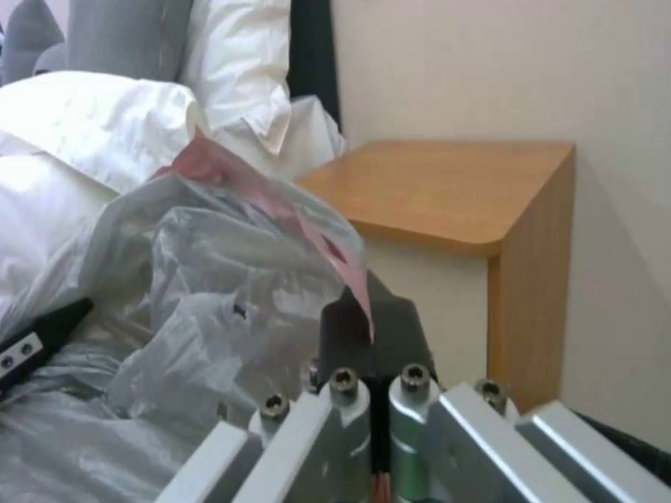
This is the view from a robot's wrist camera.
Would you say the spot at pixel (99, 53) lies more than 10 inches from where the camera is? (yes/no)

yes

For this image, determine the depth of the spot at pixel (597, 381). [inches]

approx. 25 inches

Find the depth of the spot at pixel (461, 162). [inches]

approx. 22 inches

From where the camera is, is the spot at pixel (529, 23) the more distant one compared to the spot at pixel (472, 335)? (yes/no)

yes

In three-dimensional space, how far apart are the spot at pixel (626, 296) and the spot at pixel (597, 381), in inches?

approx. 5 inches

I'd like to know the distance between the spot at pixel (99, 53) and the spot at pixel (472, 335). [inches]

approx. 27 inches

